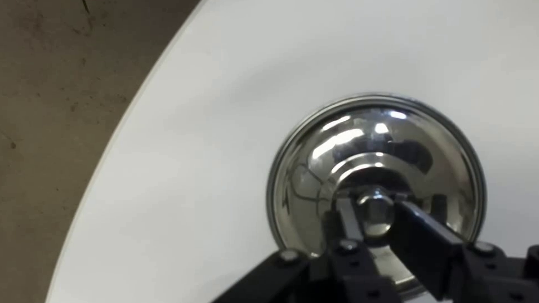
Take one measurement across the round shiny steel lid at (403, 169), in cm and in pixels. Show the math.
Physical span ≈ 9.4 cm
Edge pixels: (268, 182), (479, 162)
Span in the image = sqrt((479 - 268)^2 + (182 - 162)^2) = 212 px
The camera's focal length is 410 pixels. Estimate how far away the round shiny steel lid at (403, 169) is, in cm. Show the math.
Distance = focal length * physical span / span in the image = 410 * 9.4 / 212 = 18.2 cm
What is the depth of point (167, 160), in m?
0.196
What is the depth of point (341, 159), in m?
0.184
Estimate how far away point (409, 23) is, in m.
0.173
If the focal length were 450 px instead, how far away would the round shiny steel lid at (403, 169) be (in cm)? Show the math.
Distance = focal length * physical span / span in the image = 450 * 9.4 / 212 = 20.0 cm
